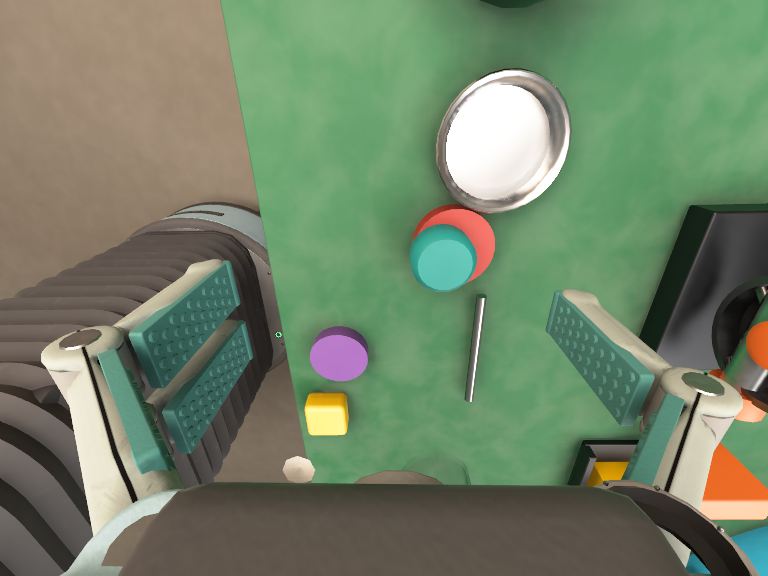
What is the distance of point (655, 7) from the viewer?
22.9 centimetres

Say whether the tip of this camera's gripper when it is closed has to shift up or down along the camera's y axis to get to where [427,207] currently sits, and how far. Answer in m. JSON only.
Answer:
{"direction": "up", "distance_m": 0.079}

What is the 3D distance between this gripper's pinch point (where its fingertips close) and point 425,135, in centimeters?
18.9

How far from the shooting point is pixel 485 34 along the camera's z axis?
9.33 inches

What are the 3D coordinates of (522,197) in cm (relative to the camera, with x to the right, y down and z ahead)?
(11.2, -7.3, 27.1)

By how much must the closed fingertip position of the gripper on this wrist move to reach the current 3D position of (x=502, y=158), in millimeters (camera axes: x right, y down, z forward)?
(91, -113, 138)

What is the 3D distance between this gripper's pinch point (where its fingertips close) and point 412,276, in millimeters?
192

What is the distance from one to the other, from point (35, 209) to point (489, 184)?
1.38 meters

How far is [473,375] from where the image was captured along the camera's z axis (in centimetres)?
35.4

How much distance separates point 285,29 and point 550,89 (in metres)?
0.19

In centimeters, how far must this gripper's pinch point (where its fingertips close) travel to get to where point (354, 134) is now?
19.0

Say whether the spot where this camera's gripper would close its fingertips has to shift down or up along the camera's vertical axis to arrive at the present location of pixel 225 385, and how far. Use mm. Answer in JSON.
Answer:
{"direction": "down", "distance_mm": 26}

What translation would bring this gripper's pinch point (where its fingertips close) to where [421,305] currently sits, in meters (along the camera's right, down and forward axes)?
(0.033, 0.009, 0.204)

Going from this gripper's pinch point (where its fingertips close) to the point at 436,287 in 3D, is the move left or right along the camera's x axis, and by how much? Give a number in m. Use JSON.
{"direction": "right", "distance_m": 0.039}

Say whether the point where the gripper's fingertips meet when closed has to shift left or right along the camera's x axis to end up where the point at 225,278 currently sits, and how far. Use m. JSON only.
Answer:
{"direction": "left", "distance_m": 0.060}

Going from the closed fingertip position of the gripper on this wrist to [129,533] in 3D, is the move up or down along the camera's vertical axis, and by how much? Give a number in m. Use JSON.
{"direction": "down", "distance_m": 0.021}

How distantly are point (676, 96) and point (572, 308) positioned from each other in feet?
0.84

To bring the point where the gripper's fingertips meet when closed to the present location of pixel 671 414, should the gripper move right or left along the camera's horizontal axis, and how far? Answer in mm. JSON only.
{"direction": "right", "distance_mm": 59}

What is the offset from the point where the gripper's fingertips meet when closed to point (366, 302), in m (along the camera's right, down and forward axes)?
(-0.022, 0.006, 0.203)

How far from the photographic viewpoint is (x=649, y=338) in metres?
0.33
